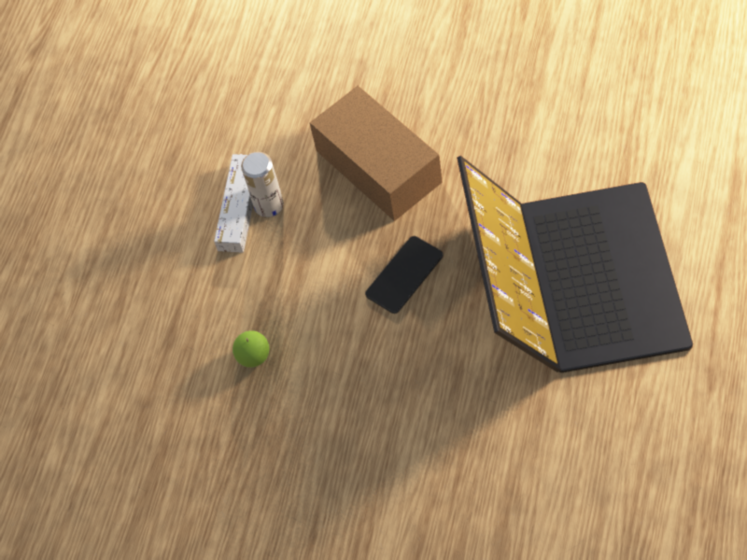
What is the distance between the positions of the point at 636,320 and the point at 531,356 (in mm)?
209

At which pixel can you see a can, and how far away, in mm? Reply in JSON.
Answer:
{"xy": [262, 184], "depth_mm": 2407}

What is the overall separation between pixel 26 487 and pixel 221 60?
89.5 cm

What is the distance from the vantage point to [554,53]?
8.576ft

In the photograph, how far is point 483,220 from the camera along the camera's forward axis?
7.419 feet

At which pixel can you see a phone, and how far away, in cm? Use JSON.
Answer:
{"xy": [403, 274], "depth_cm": 240.4}

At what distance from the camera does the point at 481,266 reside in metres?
2.192

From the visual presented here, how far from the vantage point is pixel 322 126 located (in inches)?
97.52

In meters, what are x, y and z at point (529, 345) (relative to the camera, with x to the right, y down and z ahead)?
(0.244, 0.103, 2.211)

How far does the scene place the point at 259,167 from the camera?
94.17 inches

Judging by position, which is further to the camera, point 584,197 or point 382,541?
point 584,197

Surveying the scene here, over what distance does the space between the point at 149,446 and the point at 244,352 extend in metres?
0.216

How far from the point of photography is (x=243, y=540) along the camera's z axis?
2.207 metres

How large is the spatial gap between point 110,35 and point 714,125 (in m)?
1.159

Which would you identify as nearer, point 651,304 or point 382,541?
point 382,541

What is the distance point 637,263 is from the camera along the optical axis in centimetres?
236.4

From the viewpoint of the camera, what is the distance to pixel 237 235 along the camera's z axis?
2.449 m

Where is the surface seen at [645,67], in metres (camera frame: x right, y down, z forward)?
(0.495, -0.387, 2.576)

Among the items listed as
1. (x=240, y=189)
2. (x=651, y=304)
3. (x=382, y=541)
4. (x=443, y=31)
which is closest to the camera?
(x=382, y=541)
